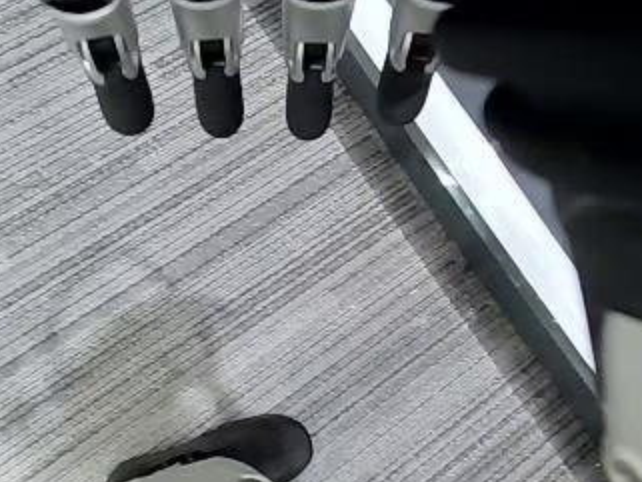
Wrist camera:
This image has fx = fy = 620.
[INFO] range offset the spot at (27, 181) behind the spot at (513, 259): 88 mm
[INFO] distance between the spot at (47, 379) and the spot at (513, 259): 424 mm
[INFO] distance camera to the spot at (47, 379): 557 mm
